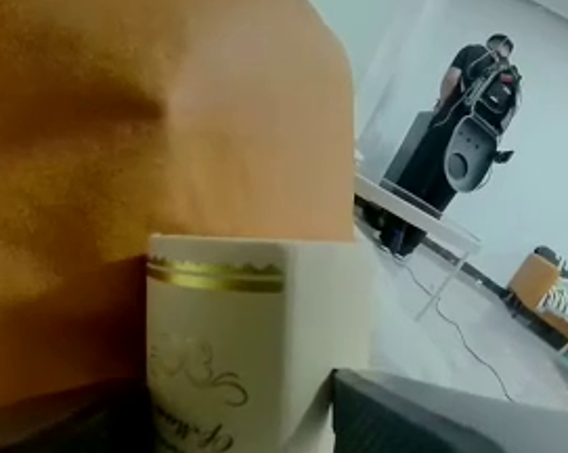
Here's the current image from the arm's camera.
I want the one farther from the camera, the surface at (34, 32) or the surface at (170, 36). The surface at (170, 36) lies farther out.
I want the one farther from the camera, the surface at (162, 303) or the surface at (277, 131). The surface at (277, 131) lies farther out.
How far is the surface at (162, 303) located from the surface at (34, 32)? About 8.3 cm apart.
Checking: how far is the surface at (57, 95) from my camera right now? Around 7.2 cm.
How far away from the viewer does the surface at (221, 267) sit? Roughly 6.7 cm from the viewpoint.
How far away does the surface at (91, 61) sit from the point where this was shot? The camera is 7.3 cm from the surface at (91, 61).
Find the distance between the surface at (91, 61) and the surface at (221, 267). Just about 6.9 cm.
